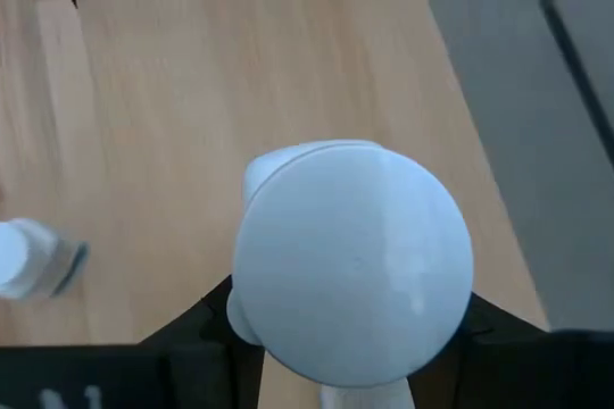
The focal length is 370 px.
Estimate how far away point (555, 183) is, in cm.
114.8
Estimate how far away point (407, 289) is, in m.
0.07
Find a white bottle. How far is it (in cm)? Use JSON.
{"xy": [19, 261], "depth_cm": 21.7}
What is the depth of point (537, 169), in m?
1.15
